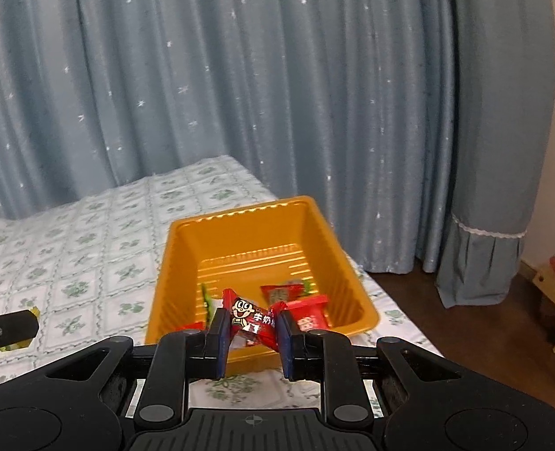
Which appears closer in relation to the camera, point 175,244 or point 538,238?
point 175,244

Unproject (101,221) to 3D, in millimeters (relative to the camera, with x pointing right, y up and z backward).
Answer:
(-384, 11, -656)

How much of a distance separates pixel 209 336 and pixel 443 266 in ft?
4.825

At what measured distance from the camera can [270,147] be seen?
1.067 meters

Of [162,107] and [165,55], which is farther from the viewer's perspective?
[162,107]

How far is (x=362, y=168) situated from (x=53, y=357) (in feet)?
3.924

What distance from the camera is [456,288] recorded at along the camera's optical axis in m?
1.269

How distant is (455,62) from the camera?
1.008 meters

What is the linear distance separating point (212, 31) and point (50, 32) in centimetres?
45.0

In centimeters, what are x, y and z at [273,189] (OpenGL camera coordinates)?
(-1.2, 12.4, -114.4)

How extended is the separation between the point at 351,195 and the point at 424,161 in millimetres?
344

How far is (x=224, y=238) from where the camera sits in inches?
19.28

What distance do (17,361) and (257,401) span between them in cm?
34.5

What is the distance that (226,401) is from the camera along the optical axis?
28.2cm

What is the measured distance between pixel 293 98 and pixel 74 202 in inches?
28.76

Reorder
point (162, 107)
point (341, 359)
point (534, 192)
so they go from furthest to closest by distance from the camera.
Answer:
1. point (534, 192)
2. point (162, 107)
3. point (341, 359)

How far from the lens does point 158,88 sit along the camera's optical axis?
0.839 m

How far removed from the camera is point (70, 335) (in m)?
0.373

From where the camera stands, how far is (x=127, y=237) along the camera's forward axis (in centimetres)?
58.0

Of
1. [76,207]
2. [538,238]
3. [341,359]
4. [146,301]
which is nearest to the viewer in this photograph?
[341,359]

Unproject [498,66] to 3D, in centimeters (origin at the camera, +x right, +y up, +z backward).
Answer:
(72.1, 51.4, -80.4)

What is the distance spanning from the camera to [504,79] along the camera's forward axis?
2.677 ft

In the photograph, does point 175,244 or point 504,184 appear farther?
point 504,184
